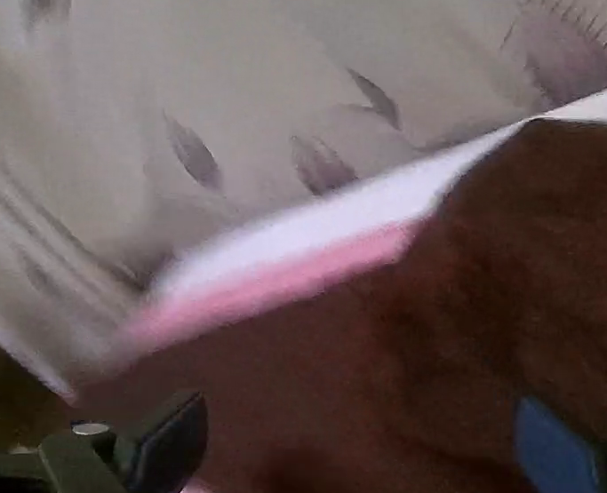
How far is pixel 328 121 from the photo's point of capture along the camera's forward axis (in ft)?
1.64

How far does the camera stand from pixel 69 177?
2.213 ft

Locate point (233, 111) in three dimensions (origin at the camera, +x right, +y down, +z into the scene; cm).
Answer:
(-5.9, -11.2, 54.4)

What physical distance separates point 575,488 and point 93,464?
0.07m

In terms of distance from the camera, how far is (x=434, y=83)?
0.42 m

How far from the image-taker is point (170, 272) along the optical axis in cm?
74.6

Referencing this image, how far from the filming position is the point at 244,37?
478 millimetres

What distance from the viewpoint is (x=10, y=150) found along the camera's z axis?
0.66 metres

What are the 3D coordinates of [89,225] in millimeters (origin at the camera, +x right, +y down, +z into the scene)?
(-237, -23, 711)

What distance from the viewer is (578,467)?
0.09 metres

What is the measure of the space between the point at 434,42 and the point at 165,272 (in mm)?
447

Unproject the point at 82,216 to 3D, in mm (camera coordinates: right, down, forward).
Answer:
(-243, -33, 702)

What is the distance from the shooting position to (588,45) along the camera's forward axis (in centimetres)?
35.6

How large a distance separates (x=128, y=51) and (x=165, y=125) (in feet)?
0.26

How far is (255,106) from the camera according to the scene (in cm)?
52.5
